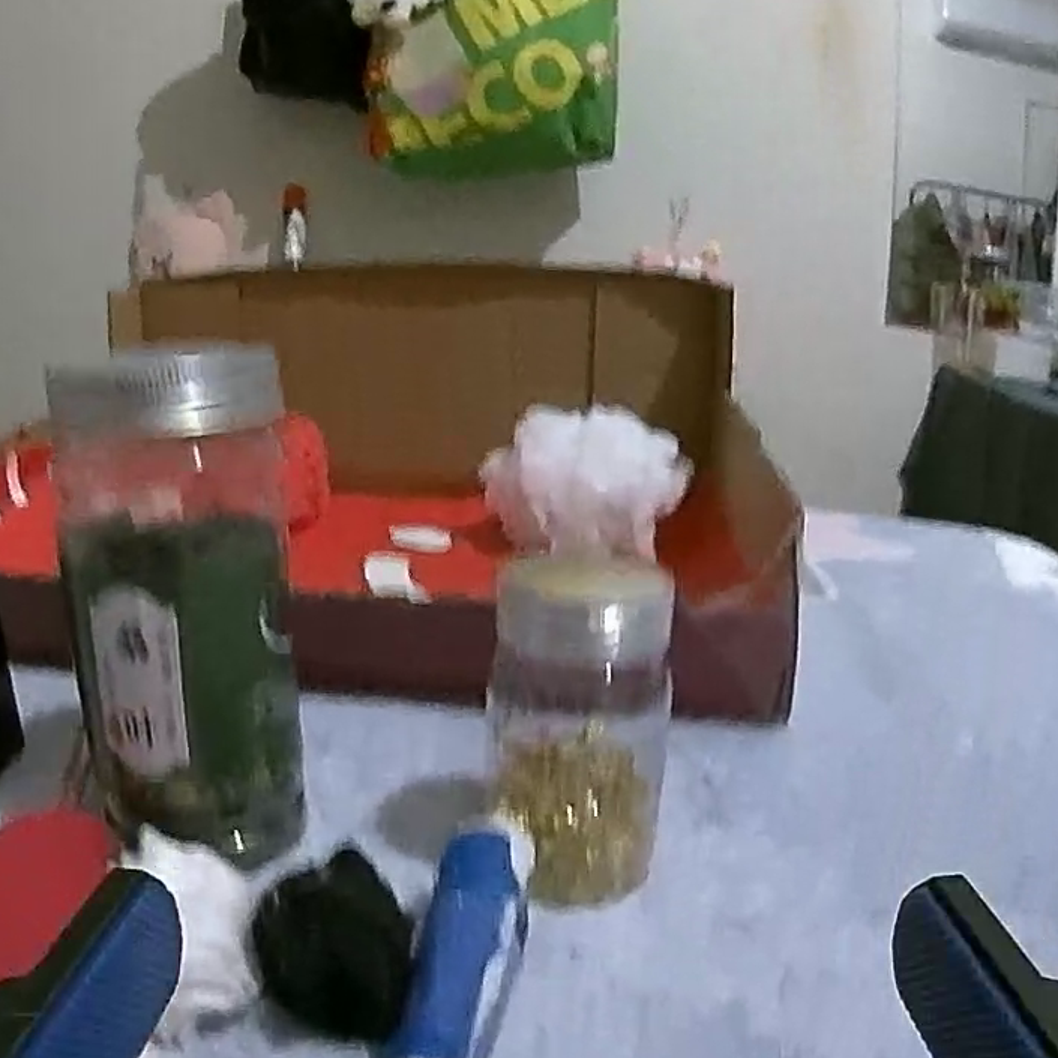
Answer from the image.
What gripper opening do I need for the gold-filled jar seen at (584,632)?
0.040 meters
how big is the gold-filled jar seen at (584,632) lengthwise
0.083 meters
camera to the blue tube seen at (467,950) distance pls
0.169 meters
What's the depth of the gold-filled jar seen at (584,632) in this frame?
0.195 meters
